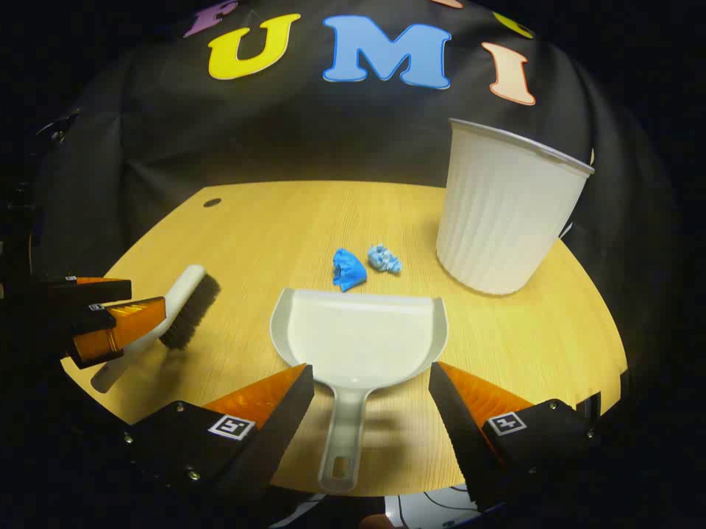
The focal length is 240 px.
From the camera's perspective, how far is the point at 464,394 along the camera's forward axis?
0.095 metres

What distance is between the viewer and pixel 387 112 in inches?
18.63

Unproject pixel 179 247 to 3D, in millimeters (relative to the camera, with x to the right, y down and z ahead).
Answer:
(-327, -45, 370)

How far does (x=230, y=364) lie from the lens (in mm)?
217

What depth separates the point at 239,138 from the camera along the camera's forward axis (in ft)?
1.689

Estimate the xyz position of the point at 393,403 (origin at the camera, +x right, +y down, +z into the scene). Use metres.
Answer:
(0.039, 0.155, 0.200)

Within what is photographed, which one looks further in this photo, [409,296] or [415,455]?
[409,296]

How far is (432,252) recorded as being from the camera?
1.310ft

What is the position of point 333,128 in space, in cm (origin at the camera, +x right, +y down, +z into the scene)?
(-5.4, -38.6, 51.4)

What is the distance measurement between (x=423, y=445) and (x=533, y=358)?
205 millimetres

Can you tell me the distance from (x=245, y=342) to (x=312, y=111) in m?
0.570

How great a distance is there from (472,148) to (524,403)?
0.851 ft

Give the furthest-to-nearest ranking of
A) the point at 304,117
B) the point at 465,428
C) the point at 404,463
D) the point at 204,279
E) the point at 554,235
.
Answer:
1. the point at 304,117
2. the point at 204,279
3. the point at 554,235
4. the point at 404,463
5. the point at 465,428

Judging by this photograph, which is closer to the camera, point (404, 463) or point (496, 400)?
point (496, 400)

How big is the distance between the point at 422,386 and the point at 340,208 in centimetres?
39.5

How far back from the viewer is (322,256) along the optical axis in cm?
36.1

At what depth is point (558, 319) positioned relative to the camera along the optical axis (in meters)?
0.284

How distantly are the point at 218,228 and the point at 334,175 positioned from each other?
0.354m

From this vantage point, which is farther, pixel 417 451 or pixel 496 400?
pixel 417 451

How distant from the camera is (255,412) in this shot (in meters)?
0.083

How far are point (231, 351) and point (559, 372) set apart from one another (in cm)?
43.2

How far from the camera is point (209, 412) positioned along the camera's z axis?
0.068 m

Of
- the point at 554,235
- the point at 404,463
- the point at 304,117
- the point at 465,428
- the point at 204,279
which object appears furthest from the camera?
the point at 304,117
